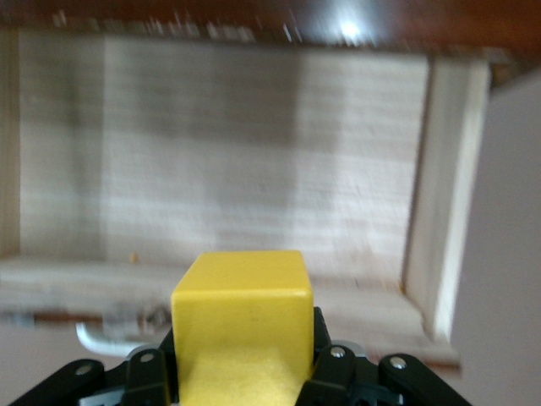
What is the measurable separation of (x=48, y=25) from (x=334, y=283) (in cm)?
25.8

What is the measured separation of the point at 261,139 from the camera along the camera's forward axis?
0.277 meters

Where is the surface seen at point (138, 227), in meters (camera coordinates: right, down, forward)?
(-0.117, 0.021, 0.283)

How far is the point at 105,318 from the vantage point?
0.215 m

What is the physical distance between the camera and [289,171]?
279 mm

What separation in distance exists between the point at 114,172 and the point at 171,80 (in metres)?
0.092

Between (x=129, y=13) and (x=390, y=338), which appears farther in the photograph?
(x=390, y=338)

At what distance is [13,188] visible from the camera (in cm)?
27.5

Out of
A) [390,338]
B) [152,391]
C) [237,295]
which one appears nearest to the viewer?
[152,391]

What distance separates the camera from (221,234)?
28.4 centimetres

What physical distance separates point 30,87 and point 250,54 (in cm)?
19.0

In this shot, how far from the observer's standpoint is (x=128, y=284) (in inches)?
9.83

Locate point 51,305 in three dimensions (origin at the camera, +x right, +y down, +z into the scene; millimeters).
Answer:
(-148, 68, 218)

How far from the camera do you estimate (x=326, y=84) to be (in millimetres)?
272

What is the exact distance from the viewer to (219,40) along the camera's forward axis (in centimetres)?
17.5

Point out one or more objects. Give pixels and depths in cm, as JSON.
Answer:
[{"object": "handle", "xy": [108, 347], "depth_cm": 21.9}, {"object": "light-wood drawer floor", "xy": [254, 169], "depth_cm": 27.8}, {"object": "block", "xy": [243, 314], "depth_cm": 11.7}]

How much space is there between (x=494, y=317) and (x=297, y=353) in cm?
34.9

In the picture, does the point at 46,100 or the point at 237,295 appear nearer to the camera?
the point at 237,295
